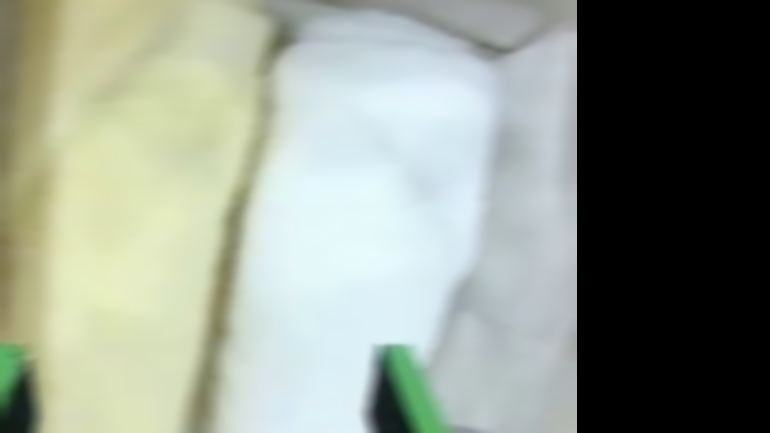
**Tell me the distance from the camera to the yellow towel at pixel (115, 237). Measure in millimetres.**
174 mm

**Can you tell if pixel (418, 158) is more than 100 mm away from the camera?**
Yes

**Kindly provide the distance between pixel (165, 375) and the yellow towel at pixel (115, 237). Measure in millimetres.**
52 mm

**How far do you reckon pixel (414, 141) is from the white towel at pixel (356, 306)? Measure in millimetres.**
56 mm

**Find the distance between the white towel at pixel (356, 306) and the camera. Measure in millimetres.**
200 mm

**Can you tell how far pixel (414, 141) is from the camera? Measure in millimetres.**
184 mm

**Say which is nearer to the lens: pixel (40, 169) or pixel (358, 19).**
Pixel (40, 169)

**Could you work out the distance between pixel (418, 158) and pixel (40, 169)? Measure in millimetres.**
111 mm

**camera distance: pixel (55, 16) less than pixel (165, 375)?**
Yes

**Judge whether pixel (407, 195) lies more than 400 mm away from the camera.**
No

